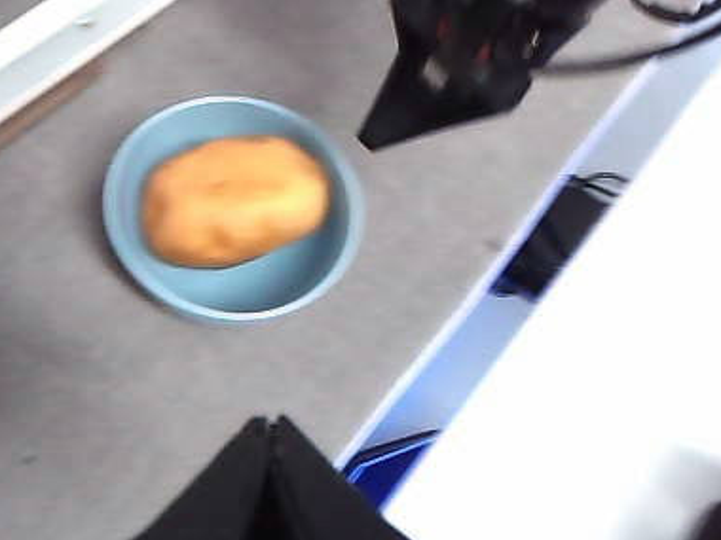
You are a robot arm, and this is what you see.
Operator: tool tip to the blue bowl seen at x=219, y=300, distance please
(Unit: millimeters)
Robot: Estimated at 320 mm.
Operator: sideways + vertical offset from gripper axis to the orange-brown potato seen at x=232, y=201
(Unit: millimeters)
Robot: You'd move 18 mm left and 41 mm down.
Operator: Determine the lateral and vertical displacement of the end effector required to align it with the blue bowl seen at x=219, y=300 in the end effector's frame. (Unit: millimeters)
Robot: You'd move 26 mm left and 97 mm down.
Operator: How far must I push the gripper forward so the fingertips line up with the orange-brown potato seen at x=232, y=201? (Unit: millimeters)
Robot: 292 mm or so.
